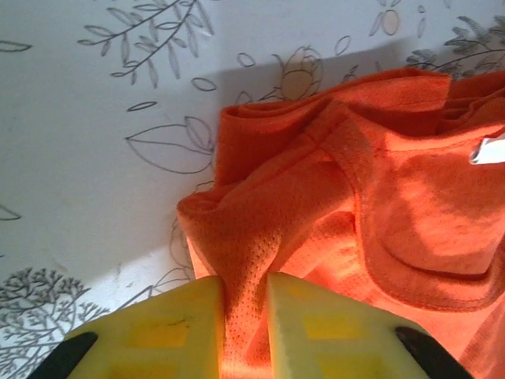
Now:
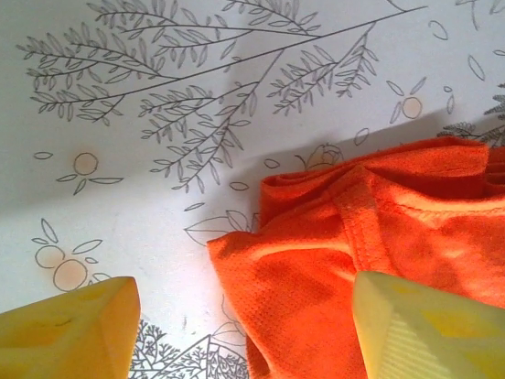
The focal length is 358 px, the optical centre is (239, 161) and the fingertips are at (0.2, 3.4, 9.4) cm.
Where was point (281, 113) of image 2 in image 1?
out of view
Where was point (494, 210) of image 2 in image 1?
[448, 146]
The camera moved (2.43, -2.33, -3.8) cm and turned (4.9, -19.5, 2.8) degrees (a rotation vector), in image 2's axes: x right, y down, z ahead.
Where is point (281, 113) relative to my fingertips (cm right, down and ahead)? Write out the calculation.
In image 1: out of view, so can't triangulate
Estimated depth ≈ 14.0 cm
Right of the camera = (x - centre x) · depth / focal length = (281 - 239) · 14.0 / 358 = 1.6 cm
Down from the camera = (y - centre y) · depth / focal length = (113 - 161) · 14.0 / 358 = -1.9 cm
From the fingertips = (right, down, depth) - fingertips = (1.6, -1.9, 14.0) - (0.2, 3.4, 9.4) = (1.4, -5.3, 4.6) cm
Would the fingertips close on that exact spot? no
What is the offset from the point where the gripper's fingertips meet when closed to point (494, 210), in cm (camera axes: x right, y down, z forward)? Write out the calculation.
In image 1: (448, 146)
Lens distortion: small
With the camera's turn undone = (448, 146) rotated by (-4.9, 19.5, -2.8) degrees = (661, 160)
Shift in x = 661 - 494 = 167 px
Pixels from centre = 661 - 239 = 422 px
Depth = (focal length · move right - pixels from centre · move ahead) / shift = (358 · 2.43 - 422 · (-3.8)) / 167 = (869.94 - (-1603.6)) / 167 = 2473.54 / 167 = 14.8 cm
Right of the camera ≈ 10.7 cm
Down from the camera ≈ 2.0 cm
From the fingertips = (right, down, depth) - fingertips = (10.7, 2.0, 14.8) - (0.2, 3.4, 9.4) = (10.5, -1.4, 5.4) cm
Would the fingertips close on that exact spot? no
